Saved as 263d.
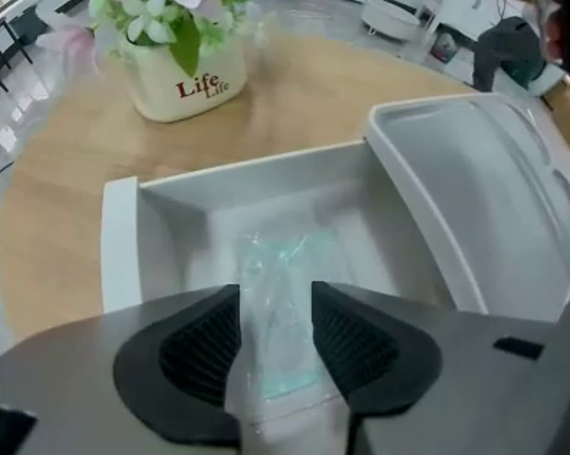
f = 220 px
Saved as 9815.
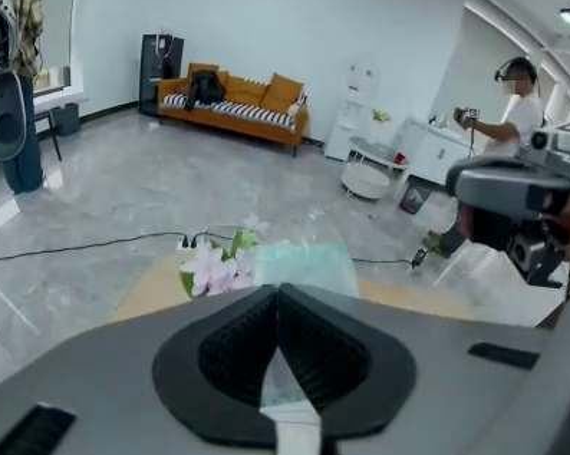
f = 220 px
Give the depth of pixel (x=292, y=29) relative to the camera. About 191.0 centimetres from the camera.
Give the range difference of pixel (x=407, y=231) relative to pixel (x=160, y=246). It's 70.8 centimetres farther away.
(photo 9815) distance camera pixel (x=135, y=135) Roughly 188.4 centimetres from the viewpoint.
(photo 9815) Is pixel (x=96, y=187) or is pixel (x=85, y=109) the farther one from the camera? My answer is pixel (x=85, y=109).
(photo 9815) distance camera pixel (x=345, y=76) The camera is 222.8 centimetres from pixel (x=345, y=76).
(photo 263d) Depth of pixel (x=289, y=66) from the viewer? Around 23.6 centimetres.
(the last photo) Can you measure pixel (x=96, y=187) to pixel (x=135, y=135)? Roughly 100.1 centimetres in a straight line.
